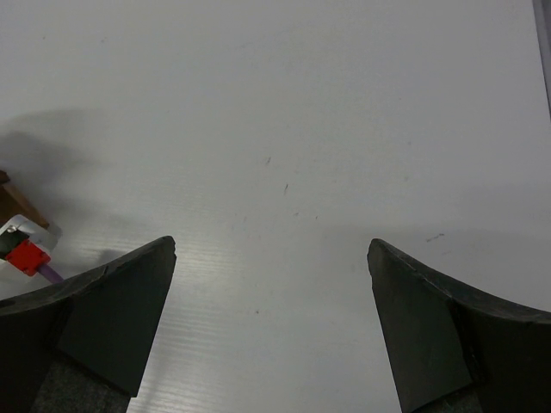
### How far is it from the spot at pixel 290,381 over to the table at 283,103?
~27.6 centimeters

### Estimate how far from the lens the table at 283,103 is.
~37.3 centimeters

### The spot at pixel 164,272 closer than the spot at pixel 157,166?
yep

